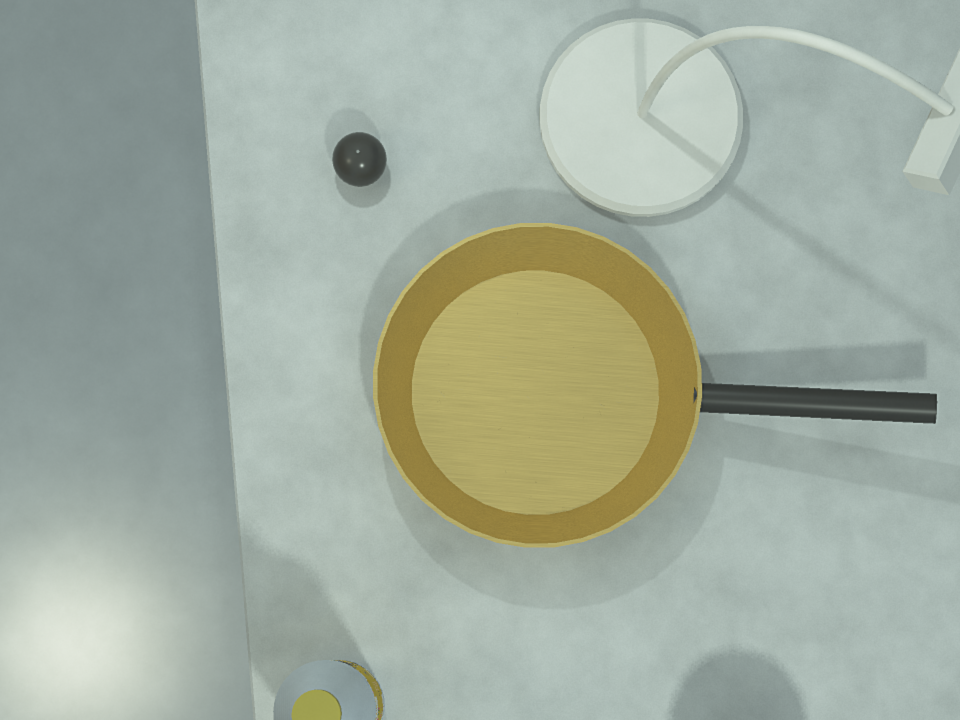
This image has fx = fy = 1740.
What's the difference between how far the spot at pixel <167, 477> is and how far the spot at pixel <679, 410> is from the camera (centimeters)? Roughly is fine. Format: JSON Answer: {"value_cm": 89}
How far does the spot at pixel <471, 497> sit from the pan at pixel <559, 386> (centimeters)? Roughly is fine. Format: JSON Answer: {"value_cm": 11}
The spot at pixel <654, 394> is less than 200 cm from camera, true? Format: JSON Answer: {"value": true}
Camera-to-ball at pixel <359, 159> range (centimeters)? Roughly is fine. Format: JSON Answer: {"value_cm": 129}
